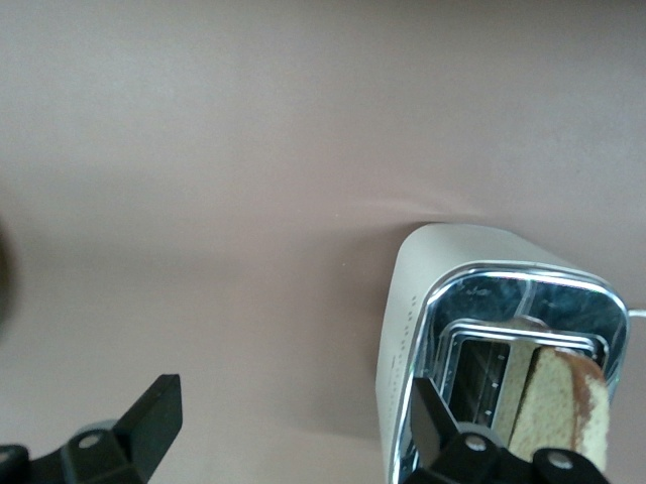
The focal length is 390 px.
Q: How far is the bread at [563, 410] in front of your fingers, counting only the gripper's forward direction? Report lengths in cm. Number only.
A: 7.1
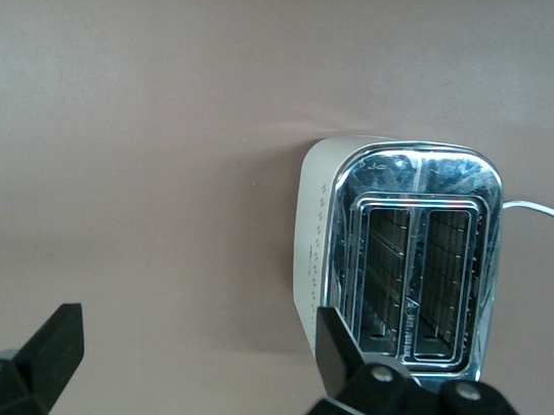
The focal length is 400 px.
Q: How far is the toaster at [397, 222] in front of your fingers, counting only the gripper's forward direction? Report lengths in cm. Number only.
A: 19.1
